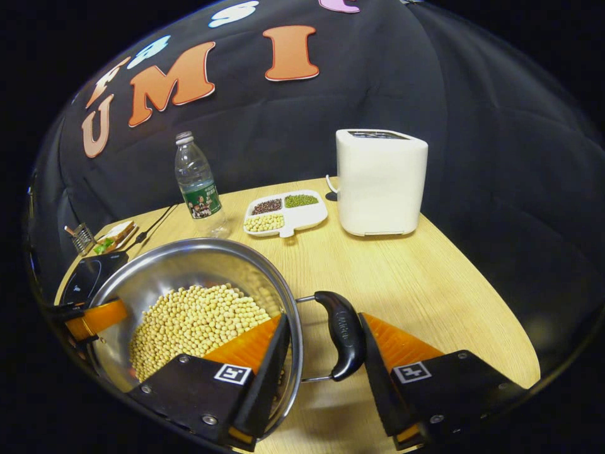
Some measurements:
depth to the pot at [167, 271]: 8 in
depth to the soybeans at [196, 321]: 7 in
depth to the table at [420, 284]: 8 in
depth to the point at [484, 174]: 16 in
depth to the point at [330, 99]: 19 in
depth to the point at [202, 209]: 12 in
